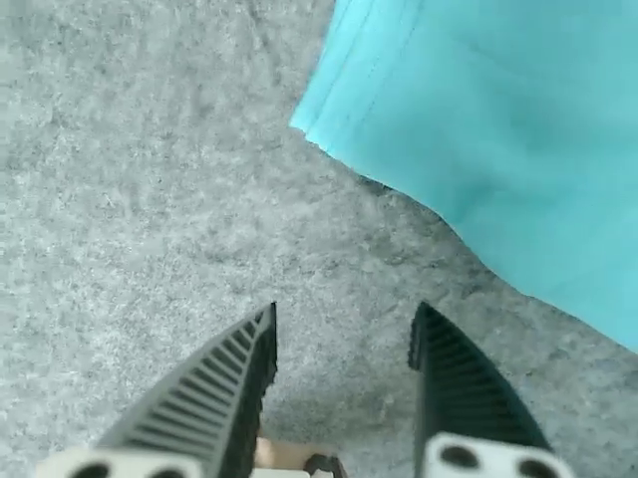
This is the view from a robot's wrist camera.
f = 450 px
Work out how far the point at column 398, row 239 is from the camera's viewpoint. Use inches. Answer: The depth is 7.7 inches.
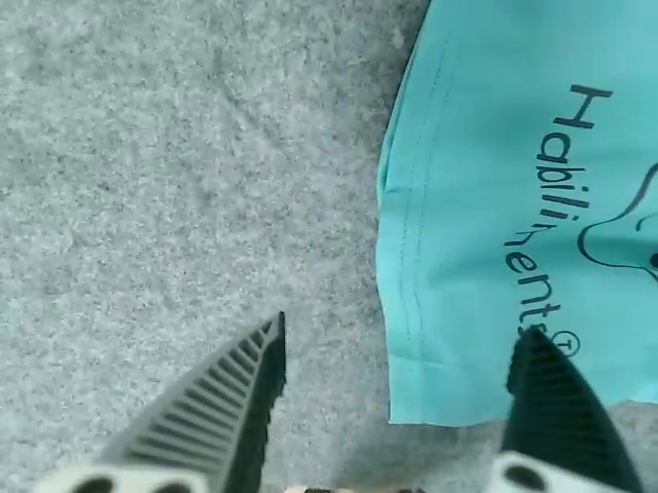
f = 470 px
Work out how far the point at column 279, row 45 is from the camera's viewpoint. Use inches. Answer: The depth is 6.2 inches.
